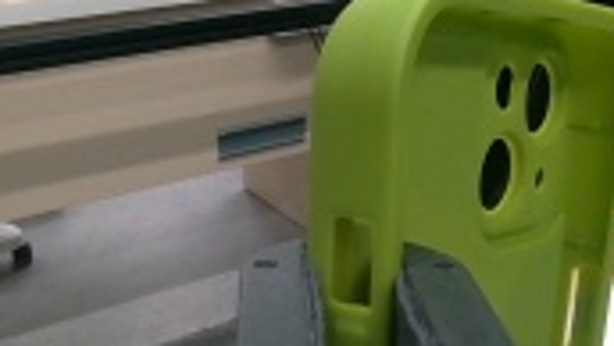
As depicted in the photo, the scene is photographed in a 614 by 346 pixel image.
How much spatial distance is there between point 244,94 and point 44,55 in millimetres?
615

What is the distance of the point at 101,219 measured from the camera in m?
2.14

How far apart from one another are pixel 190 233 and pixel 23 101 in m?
0.77

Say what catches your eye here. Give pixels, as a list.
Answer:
- case (483,173)

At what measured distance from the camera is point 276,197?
7.135ft

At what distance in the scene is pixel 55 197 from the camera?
4.796 ft

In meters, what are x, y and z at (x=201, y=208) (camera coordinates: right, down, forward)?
(-0.303, 0.106, 2.206)

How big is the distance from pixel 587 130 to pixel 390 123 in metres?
0.07

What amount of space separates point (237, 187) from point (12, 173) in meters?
0.98

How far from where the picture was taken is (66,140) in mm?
1432

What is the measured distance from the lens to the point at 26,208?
1438 mm

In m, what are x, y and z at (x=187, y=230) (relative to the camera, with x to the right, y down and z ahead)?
(-0.326, 0.157, 2.082)

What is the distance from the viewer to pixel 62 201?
4.845 feet

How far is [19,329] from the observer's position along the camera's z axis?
5.372 ft

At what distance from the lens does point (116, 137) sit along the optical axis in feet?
4.88
